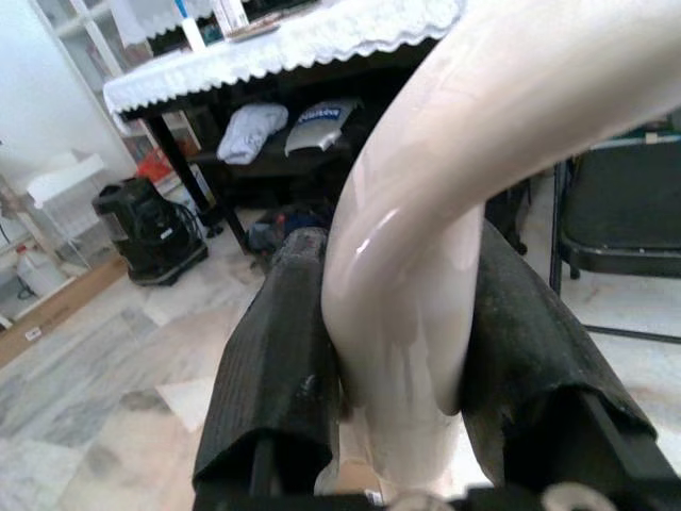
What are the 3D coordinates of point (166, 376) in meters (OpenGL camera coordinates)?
(-0.511, -0.367, -1.255)

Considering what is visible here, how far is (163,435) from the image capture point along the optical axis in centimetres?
107.6

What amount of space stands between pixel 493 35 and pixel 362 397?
0.064 meters

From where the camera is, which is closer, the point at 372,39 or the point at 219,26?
the point at 372,39

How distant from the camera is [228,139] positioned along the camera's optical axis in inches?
51.26

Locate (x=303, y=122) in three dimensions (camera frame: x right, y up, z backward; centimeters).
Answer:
(-10.5, 35.9, -120.7)

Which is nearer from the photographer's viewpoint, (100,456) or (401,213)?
(401,213)

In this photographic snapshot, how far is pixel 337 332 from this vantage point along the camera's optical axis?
6.5cm

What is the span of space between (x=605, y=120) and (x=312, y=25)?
3.721 feet

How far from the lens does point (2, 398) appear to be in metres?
1.412

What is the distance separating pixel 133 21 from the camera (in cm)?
155.0

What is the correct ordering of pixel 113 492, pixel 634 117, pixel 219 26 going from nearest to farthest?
pixel 634 117
pixel 113 492
pixel 219 26

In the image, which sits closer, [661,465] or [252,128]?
[661,465]

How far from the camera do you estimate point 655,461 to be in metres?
0.077

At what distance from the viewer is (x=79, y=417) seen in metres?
1.224

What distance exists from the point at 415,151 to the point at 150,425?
1248 millimetres

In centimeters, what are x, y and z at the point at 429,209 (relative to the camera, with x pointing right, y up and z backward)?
(1.6, 0.8, -7.8)

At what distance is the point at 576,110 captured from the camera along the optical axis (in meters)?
0.064

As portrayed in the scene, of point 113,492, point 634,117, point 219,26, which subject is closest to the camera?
point 634,117

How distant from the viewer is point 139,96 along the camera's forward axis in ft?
4.920

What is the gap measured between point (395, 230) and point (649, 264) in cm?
67.5

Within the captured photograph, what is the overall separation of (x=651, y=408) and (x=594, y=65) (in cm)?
99.8
